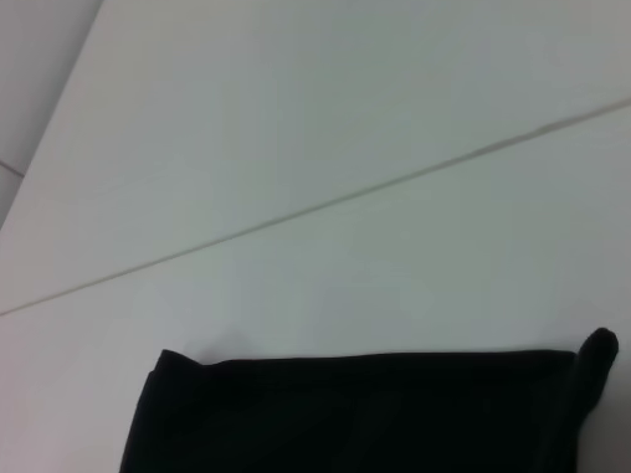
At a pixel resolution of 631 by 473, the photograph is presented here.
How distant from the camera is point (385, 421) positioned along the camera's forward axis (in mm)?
301

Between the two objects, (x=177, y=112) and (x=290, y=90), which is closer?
(x=290, y=90)

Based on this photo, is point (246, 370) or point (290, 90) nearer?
point (246, 370)

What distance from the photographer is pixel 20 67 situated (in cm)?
82.9

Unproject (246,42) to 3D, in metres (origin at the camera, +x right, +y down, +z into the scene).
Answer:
(-0.053, -0.150, 0.581)

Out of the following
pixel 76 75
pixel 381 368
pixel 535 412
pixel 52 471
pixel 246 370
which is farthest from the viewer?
pixel 76 75

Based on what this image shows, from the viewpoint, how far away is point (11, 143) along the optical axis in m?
0.813

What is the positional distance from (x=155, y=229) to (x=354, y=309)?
22.5cm

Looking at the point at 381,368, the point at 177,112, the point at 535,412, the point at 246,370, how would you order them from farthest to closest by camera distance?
the point at 177,112 → the point at 246,370 → the point at 381,368 → the point at 535,412

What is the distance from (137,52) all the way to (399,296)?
1.644ft

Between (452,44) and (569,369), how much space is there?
208 mm

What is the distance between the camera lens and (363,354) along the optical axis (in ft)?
1.104

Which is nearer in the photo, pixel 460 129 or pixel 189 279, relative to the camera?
pixel 460 129

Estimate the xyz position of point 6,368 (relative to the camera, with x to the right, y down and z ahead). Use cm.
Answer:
(-23.5, 10.0, 58.9)

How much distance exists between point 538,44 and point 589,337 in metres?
0.159

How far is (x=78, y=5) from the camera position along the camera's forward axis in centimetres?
89.4

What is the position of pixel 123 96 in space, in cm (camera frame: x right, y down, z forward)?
(-17.9, -13.1, 70.8)

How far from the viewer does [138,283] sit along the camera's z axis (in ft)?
1.677

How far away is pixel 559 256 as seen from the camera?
0.952 feet

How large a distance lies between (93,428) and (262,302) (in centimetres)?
14.1

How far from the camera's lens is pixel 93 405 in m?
0.472

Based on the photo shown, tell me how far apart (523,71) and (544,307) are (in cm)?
12.8

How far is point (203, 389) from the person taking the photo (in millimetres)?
397
